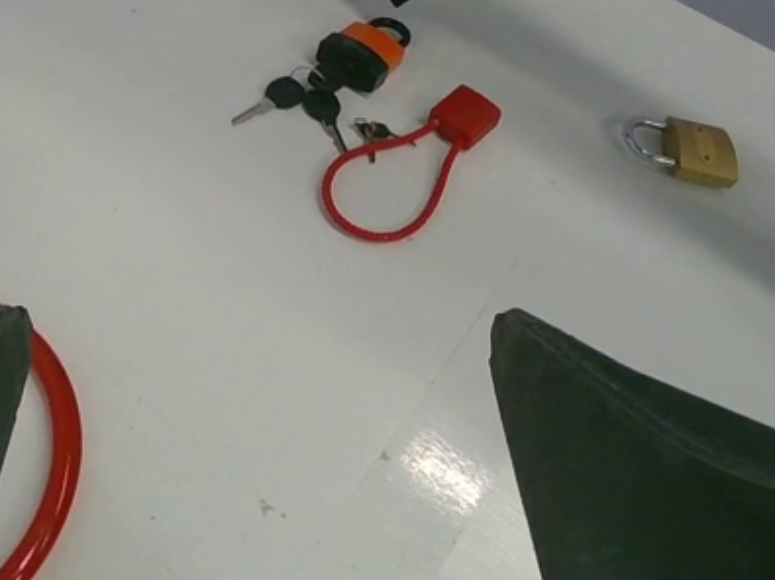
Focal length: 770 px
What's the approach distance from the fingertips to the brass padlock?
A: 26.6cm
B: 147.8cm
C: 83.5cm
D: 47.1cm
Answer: A
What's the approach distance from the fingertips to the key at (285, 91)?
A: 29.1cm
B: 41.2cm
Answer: A
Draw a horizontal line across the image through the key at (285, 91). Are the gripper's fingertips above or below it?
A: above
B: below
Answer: B
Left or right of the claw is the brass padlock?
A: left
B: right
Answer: B
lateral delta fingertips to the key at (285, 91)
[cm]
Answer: 1.1cm to the right
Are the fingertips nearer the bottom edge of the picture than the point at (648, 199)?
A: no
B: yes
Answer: B
